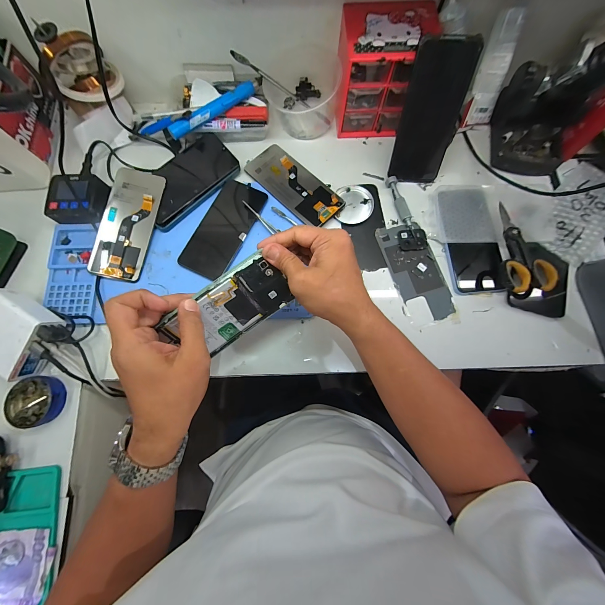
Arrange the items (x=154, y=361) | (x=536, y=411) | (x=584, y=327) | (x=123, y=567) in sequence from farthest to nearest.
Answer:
1. (x=536, y=411)
2. (x=584, y=327)
3. (x=123, y=567)
4. (x=154, y=361)

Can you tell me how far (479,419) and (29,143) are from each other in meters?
0.711

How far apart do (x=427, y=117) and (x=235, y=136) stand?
29.3 centimetres

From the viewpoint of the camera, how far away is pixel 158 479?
0.236m

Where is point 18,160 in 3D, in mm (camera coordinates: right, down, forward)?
(-411, -204, 372)

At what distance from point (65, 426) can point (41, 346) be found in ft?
0.355

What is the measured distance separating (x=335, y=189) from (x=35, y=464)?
55.9cm

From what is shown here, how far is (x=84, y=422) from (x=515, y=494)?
51.0 centimetres

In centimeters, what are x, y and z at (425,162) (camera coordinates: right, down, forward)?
(19.4, -22.0, 40.6)

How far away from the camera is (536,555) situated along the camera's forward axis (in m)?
0.208

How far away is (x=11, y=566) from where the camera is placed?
29.7 centimetres

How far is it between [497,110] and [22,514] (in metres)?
0.877

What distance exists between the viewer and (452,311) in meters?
0.376

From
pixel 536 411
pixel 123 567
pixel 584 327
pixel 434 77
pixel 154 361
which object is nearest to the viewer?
pixel 154 361

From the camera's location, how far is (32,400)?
1.111 feet

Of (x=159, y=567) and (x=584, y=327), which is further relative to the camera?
(x=584, y=327)

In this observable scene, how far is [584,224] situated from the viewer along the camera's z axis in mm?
397

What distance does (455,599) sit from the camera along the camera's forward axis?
7.07 inches

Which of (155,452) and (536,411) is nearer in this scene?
(155,452)

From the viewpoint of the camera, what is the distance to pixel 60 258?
0.374 m

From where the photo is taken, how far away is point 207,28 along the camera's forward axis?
37.8 centimetres

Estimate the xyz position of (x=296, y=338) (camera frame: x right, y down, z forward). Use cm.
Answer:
(-0.8, 5.1, 36.3)

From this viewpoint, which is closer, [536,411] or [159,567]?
[159,567]
